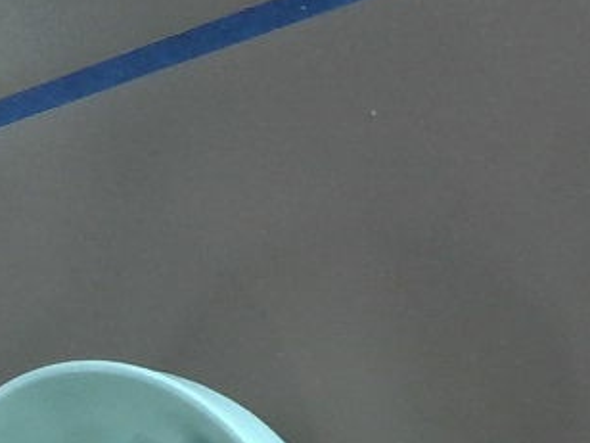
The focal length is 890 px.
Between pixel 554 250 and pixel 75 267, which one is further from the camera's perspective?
pixel 75 267

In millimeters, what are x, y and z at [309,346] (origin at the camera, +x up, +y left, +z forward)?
(-39, -5, 275)

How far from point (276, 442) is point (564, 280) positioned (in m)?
0.092

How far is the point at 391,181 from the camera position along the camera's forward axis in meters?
0.267

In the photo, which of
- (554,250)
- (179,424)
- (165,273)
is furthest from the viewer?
(165,273)

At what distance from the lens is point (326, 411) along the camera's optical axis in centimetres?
27.0

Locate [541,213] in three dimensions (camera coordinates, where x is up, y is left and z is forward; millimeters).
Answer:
(2, -70, 246)

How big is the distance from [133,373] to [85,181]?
103mm

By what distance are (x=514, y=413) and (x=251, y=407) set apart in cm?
8.4

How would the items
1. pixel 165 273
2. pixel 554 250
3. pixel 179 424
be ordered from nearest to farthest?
1. pixel 554 250
2. pixel 179 424
3. pixel 165 273

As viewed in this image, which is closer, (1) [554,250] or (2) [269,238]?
(1) [554,250]

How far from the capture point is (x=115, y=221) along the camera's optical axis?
310 millimetres

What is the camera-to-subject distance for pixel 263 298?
283 millimetres

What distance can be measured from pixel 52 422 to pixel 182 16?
0.138 meters

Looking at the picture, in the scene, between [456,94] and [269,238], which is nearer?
[456,94]

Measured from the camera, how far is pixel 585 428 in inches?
9.29

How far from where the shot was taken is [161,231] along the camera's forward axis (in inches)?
11.88

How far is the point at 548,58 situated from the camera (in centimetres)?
24.9

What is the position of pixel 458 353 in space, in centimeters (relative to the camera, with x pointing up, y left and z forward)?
(-3.8, -4.8, 25.4)

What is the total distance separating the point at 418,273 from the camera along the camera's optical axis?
0.856 feet

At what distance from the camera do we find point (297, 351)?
0.906 feet

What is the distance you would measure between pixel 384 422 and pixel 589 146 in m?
0.100

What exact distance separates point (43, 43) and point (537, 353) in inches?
8.13
